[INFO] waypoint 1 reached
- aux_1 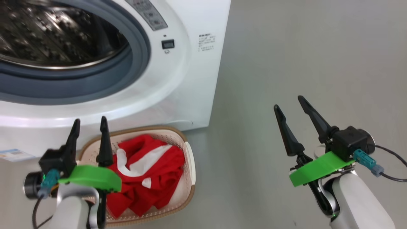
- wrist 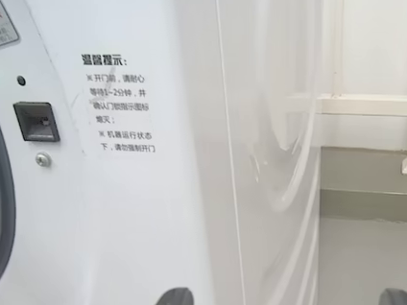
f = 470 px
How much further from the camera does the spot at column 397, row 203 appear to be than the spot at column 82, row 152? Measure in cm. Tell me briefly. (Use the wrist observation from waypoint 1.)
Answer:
The gap is 77.6 centimeters.
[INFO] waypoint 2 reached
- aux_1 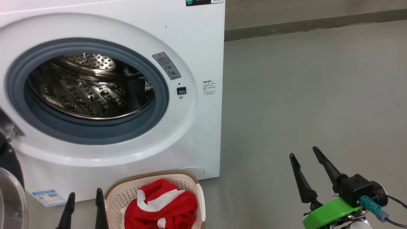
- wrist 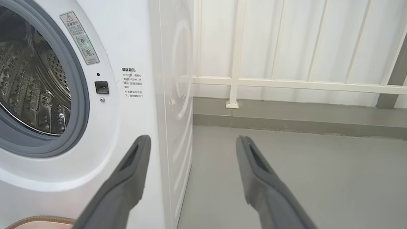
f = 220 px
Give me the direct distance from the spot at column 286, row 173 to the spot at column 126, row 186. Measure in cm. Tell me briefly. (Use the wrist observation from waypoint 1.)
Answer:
That's roughly 22.8 centimeters.
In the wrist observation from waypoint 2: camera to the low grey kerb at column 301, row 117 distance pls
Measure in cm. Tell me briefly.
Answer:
Roughly 122.3 centimeters from the viewpoint.
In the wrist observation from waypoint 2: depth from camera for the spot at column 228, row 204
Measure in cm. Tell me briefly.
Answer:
The depth is 74.1 centimeters.
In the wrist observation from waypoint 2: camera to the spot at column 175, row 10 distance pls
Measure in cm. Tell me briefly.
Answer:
About 42.8 centimeters from the camera.
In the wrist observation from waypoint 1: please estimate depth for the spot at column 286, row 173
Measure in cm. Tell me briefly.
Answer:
Depth: 45.3 centimeters.
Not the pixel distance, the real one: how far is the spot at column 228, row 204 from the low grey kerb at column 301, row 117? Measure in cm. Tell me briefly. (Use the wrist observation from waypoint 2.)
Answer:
I get 71.8 centimeters.
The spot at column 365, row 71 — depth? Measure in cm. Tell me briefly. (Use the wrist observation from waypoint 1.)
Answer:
About 119.9 centimeters from the camera.
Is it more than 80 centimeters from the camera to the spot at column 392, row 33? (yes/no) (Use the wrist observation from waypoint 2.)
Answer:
yes
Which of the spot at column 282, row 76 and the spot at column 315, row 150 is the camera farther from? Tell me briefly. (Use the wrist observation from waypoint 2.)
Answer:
The spot at column 282, row 76 is farther.
